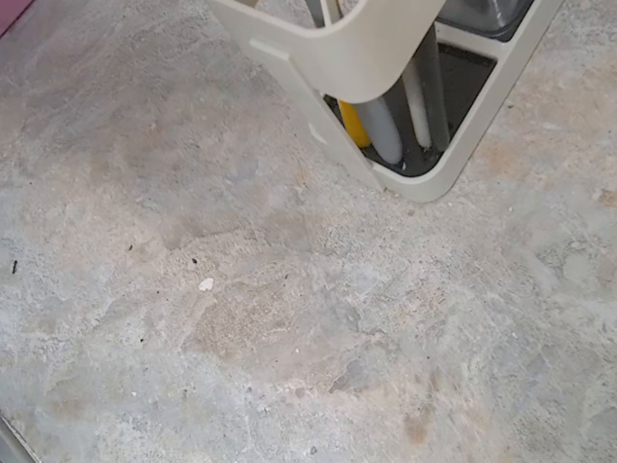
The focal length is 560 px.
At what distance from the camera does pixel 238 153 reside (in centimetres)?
34.0

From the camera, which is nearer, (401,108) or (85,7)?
(401,108)

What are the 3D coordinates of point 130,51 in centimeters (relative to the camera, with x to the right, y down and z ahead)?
(-12.1, -11.5, 41.9)

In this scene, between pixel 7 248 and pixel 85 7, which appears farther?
pixel 85 7

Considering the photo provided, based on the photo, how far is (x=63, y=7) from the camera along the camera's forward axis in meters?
0.475

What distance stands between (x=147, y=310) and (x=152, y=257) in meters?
0.030

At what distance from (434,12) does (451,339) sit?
0.126 m

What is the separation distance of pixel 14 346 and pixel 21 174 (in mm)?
119

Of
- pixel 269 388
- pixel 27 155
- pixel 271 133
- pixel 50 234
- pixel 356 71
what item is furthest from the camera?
pixel 27 155

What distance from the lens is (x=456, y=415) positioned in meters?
0.230

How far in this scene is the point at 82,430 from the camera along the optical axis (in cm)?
32.5

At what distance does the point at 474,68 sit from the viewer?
26.2 centimetres

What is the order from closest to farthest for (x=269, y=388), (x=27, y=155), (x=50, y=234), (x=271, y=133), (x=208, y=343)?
(x=269, y=388)
(x=208, y=343)
(x=271, y=133)
(x=50, y=234)
(x=27, y=155)

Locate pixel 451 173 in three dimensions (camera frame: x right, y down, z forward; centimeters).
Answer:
(6.8, -2.5, 26.0)

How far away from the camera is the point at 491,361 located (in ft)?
0.758

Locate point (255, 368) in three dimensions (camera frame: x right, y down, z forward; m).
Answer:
(-0.026, 0.065, 0.285)

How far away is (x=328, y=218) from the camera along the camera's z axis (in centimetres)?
29.5

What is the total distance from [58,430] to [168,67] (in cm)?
22.1

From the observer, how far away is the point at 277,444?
26.6 centimetres

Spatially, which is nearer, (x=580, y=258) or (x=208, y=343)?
(x=580, y=258)

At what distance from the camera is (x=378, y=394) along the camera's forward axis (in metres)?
0.250

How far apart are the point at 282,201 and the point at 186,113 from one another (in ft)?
0.329

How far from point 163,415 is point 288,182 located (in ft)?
0.437
